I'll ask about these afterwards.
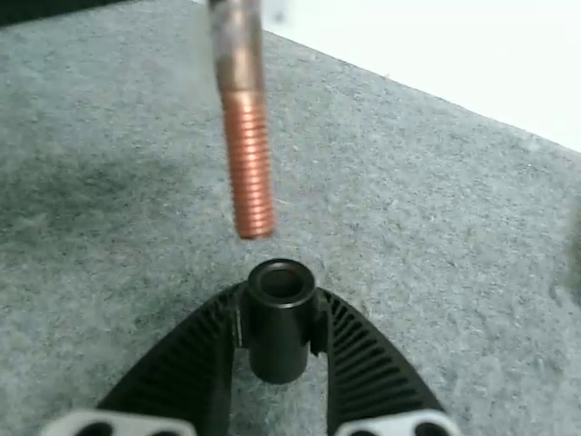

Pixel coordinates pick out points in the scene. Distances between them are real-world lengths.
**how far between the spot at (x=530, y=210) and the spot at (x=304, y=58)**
273 mm.

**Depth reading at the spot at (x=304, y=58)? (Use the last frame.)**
444 mm.

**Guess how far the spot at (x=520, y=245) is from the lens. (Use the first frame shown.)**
278 mm.

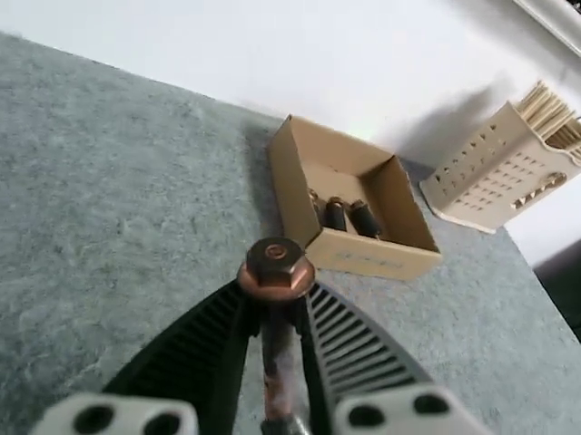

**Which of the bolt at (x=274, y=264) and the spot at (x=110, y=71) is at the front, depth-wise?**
The bolt at (x=274, y=264).

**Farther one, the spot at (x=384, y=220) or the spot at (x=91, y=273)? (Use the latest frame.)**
The spot at (x=384, y=220).

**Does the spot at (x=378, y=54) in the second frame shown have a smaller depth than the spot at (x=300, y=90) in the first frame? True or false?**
False.

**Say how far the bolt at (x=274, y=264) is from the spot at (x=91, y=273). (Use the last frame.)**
195 mm.

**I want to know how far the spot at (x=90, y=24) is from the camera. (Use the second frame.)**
363 mm.

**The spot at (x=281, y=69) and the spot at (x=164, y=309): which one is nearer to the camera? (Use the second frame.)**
The spot at (x=164, y=309).

